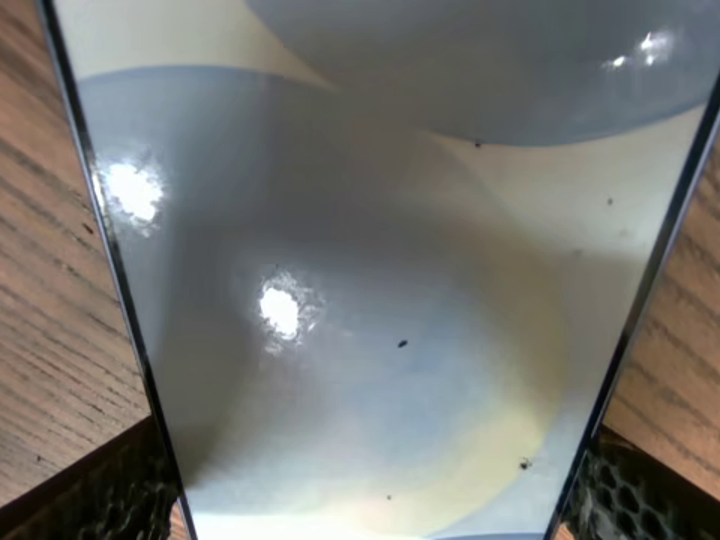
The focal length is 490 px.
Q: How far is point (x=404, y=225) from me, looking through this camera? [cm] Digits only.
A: 6.4
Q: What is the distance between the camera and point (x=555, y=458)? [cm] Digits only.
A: 8.4
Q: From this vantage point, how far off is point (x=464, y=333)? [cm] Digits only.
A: 7.2
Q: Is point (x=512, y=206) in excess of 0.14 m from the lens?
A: No.
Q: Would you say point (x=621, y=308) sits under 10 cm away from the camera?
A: Yes.
